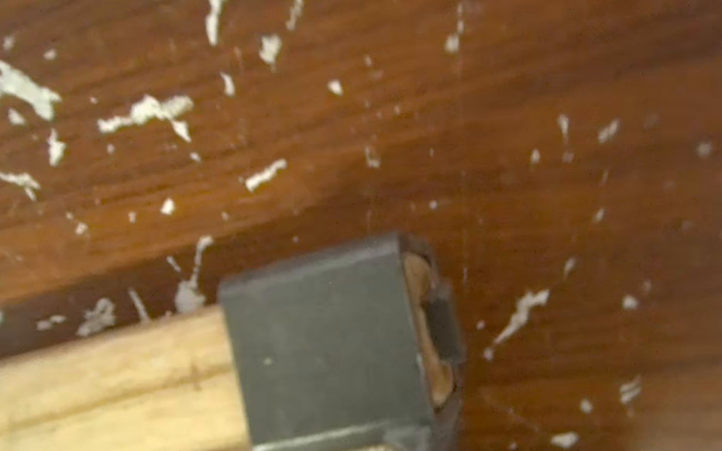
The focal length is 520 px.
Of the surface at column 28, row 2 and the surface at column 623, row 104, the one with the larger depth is the surface at column 28, row 2.
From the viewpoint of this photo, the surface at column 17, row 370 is 4.0 inches away.
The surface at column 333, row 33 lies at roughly 4.3 inches from the camera.
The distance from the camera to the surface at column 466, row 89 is 4.0 inches.
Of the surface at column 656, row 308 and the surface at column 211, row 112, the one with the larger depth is the surface at column 211, row 112.
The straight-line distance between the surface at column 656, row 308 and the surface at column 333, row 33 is 3.1 inches.
